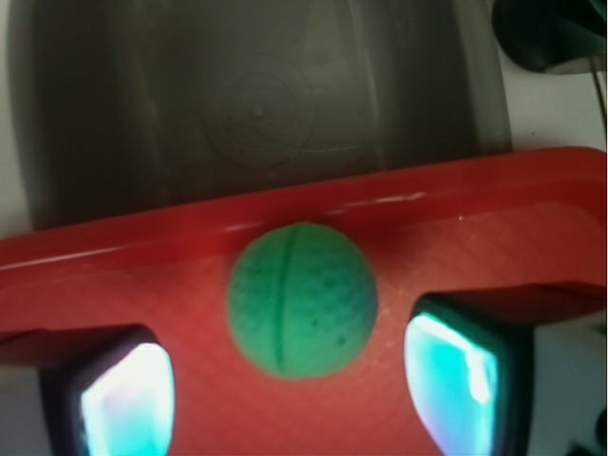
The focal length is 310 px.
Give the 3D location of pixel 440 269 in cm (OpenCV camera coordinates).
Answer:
(5.6, 1.4, 11.5)

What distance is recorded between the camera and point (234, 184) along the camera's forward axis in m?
0.121

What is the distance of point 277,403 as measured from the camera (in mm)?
120

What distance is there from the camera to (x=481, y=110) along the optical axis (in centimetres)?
11.6

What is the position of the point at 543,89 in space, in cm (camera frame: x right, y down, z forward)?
(10.2, -5.7, 11.5)

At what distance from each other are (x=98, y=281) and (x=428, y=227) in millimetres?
126

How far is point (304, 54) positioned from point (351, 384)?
12.8 cm

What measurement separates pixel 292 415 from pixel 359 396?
0.027 meters

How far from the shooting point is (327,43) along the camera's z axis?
0.116 meters

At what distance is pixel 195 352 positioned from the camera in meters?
0.119

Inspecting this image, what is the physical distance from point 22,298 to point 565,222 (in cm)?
21.7

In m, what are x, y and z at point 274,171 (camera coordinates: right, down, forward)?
(-0.006, -0.023, 0.120)

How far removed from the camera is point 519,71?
0.376 feet

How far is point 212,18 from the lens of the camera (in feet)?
0.379

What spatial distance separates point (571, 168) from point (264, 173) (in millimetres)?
107

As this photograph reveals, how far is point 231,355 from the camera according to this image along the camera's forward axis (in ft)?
0.390

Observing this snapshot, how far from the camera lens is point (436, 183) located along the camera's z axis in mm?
100

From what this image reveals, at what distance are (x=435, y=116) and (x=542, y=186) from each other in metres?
0.045
